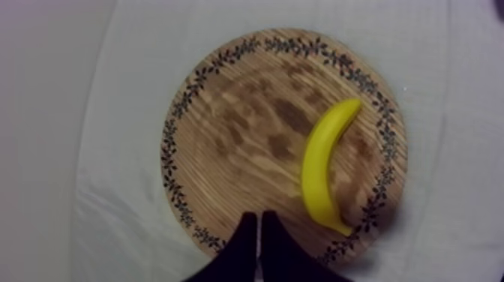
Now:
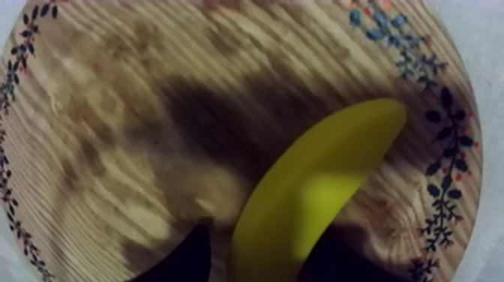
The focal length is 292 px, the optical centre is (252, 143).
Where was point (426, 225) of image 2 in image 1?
[382, 148]
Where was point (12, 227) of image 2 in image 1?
[166, 184]
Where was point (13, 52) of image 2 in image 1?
[188, 88]
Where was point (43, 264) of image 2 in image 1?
[185, 204]
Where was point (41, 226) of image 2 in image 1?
[192, 178]
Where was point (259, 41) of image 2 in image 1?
[309, 84]
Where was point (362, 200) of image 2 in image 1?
[354, 141]
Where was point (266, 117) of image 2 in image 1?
[313, 111]
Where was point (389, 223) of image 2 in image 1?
[366, 149]
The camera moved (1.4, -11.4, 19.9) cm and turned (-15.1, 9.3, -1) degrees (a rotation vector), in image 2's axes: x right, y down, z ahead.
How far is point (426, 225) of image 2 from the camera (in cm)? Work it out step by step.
Match in image 1: (382, 148)
Lens distortion: too large to triangulate
Depth by eye ≈ 11.8 cm
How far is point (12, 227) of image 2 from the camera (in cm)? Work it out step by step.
Match in image 1: (166, 184)
Lens distortion: too large to triangulate
Depth by eye ≈ 17.1 cm
